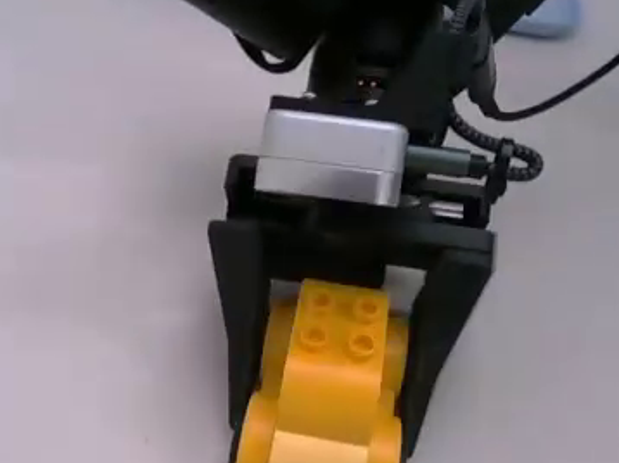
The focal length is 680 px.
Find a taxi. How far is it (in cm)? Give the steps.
Position in the image: (319, 403)
Endpoints: (258, 387), (396, 415)
Span in pixels = sqrt((396 - 258)^2 + (415 - 387)^2) = 141 px
Real span ≈ 5.0 cm
Depth = focal length * real span / span in pixels = 680 * 5.0 / 141 = 24.1 cm
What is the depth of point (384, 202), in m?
0.196
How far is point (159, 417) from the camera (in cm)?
27.1
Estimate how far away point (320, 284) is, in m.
0.256
